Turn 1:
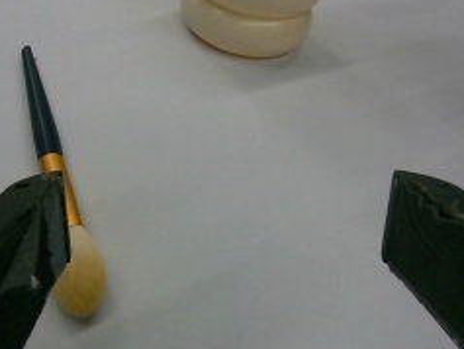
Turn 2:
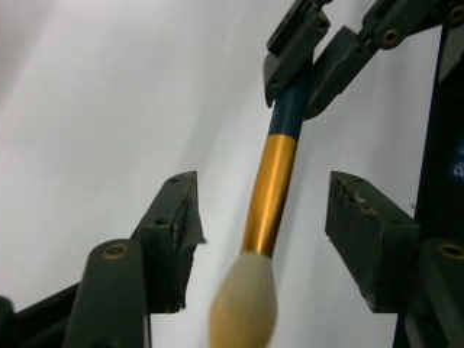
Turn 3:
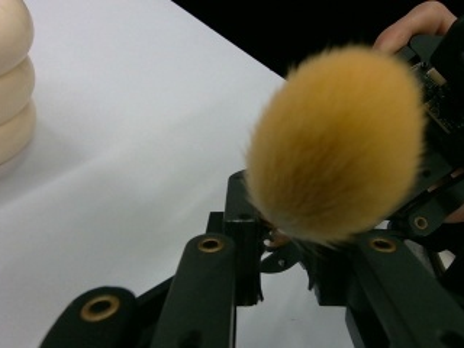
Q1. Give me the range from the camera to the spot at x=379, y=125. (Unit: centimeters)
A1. Roughly 5.6 cm.

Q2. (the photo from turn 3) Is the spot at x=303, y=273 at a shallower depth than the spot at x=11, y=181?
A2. No

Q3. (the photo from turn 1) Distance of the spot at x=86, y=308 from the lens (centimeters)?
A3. About 16.2 cm from the camera.

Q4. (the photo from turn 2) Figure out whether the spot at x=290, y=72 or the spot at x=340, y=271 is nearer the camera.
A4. It looks like the spot at x=290, y=72 is nearer.

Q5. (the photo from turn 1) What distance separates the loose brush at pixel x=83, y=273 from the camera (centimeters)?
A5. That's 16.5 cm.

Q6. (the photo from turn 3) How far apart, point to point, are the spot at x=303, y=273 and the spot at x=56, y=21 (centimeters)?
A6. Straight line: 36.8 cm.

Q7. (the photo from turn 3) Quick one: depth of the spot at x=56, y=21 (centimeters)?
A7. Maybe 35.5 cm.

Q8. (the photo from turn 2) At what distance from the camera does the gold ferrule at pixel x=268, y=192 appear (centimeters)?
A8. About 10.4 cm from the camera.

